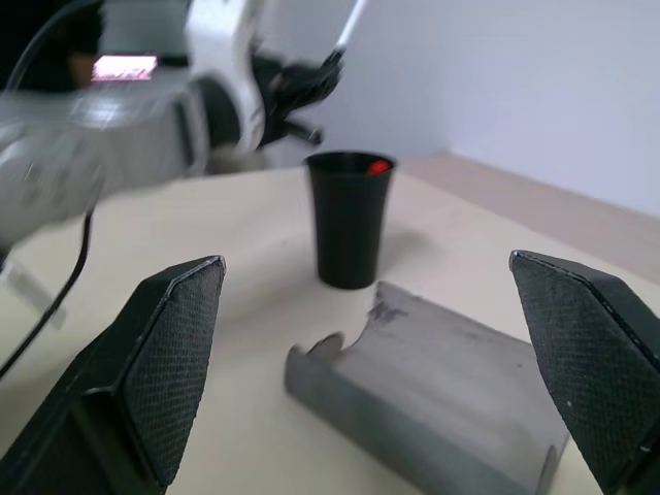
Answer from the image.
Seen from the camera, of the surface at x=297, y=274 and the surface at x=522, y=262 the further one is the surface at x=297, y=274.
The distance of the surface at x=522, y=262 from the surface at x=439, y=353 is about 227 millimetres.
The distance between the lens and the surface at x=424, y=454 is 209 millimetres.
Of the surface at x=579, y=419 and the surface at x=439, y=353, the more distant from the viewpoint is the surface at x=439, y=353.
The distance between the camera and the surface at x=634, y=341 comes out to 62 millimetres.
